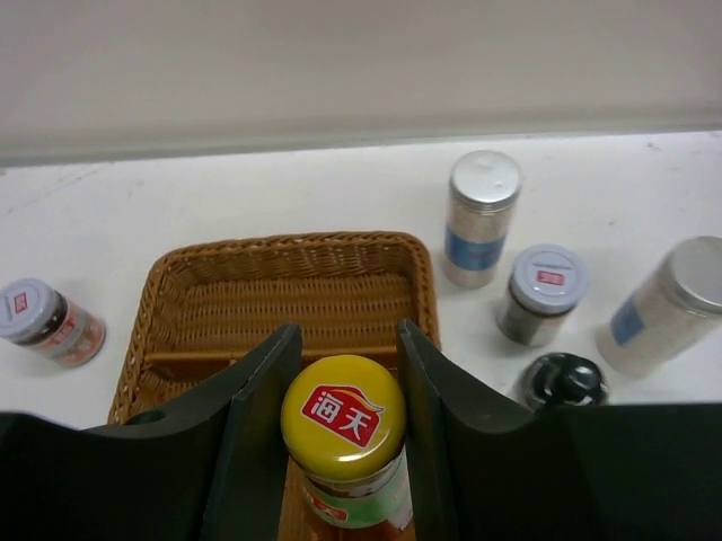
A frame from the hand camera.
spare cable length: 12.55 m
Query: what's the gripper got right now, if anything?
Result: It has a jar with a yellow lid between its fingers.
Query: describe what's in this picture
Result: A black gripper has a jar at a brown woven basket on a white surface, with several other jars and bottles standing around it.
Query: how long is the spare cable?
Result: 12.55 m
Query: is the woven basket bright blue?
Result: No, the woven basket is brown.
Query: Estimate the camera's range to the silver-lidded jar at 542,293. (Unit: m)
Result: 0.369 metres.
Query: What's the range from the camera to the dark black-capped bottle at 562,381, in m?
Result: 0.303 metres.
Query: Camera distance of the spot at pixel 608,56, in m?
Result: 0.511 metres.
